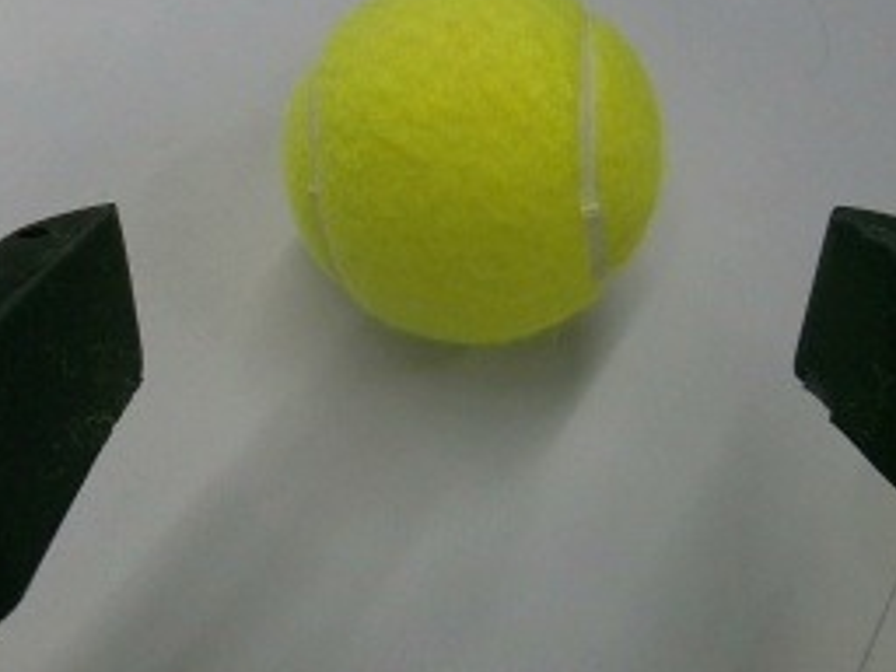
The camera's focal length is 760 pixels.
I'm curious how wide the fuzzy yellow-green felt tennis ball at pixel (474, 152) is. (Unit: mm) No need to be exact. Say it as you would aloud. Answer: Fifty-nine millimetres.
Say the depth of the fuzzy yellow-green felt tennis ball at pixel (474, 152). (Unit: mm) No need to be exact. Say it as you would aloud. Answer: One hundred seven millimetres.
